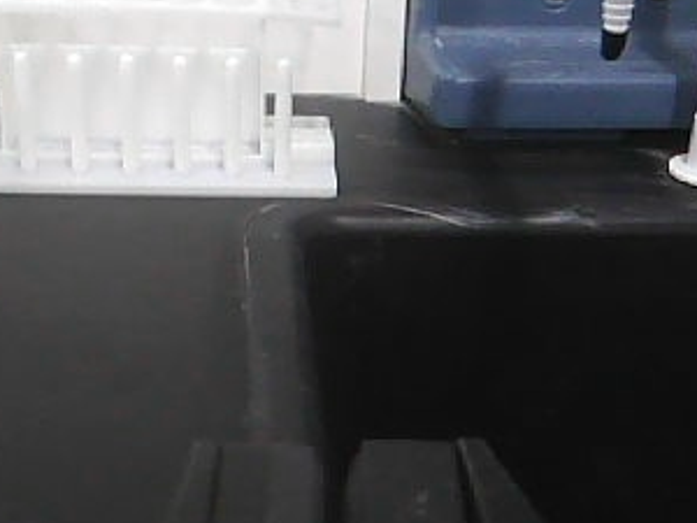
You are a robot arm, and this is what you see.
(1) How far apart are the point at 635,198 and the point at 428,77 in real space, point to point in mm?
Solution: 150 mm.
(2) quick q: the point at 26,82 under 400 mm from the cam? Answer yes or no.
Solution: No.
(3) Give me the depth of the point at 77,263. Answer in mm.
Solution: 544 mm.
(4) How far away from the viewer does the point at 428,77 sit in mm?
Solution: 709 mm.
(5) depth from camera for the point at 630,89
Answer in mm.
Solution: 696 mm.
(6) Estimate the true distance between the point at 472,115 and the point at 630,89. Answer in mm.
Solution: 98 mm.
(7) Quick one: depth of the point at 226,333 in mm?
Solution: 492 mm.
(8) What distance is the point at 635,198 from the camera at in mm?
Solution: 646 mm.
